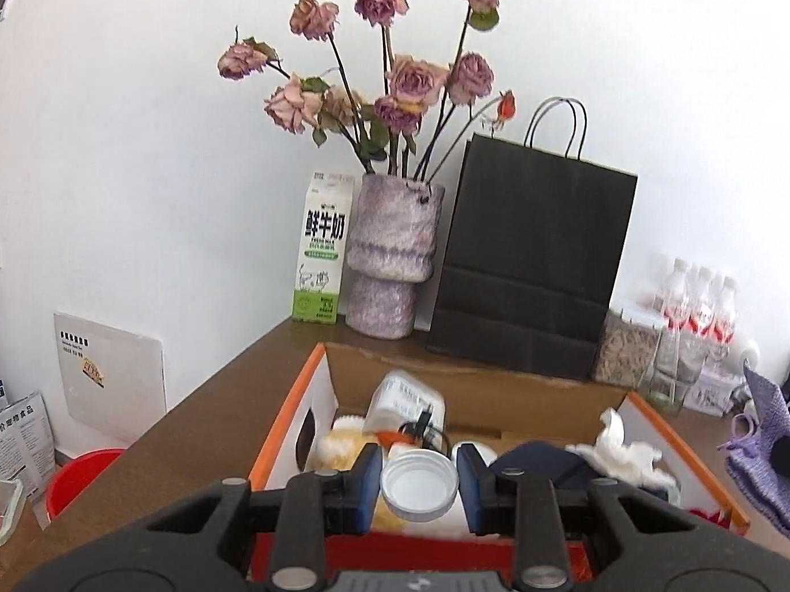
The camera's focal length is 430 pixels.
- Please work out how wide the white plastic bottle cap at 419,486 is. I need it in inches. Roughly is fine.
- Around 1 in across.
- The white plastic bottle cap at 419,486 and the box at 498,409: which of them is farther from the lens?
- That would be the box.
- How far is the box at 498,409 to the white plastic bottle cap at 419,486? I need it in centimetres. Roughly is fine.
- I get 31 cm.
